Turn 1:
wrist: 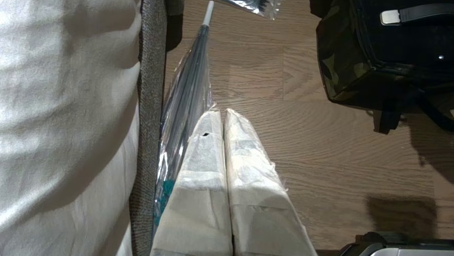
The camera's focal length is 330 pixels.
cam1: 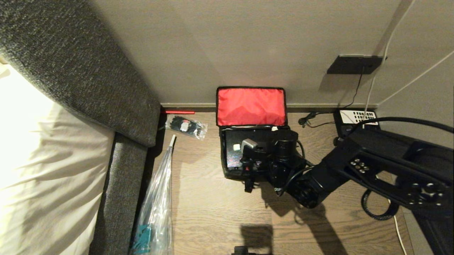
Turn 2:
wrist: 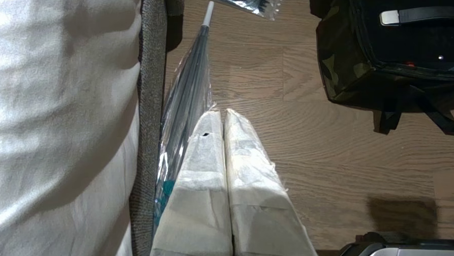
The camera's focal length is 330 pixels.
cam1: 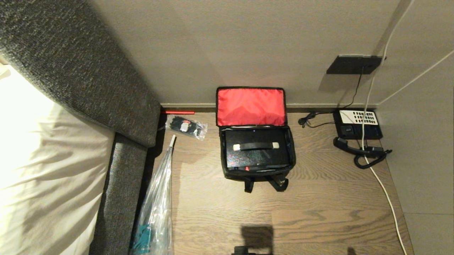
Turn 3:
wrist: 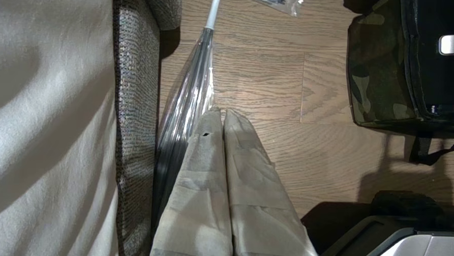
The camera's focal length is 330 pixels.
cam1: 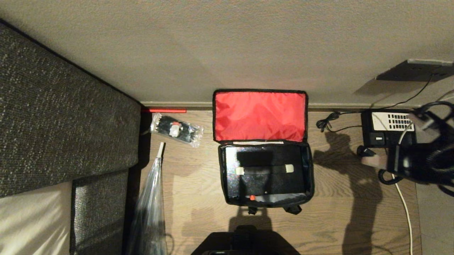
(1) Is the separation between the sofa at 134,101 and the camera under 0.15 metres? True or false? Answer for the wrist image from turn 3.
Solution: False.
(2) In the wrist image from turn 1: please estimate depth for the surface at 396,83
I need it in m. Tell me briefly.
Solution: The depth is 0.653 metres.
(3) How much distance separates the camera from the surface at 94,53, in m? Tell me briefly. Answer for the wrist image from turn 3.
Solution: It's about 0.223 metres away.
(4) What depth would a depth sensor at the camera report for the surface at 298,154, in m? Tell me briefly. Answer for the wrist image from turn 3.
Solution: 0.644 metres, roughly.
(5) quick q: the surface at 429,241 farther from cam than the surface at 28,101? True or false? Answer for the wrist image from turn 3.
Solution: True.
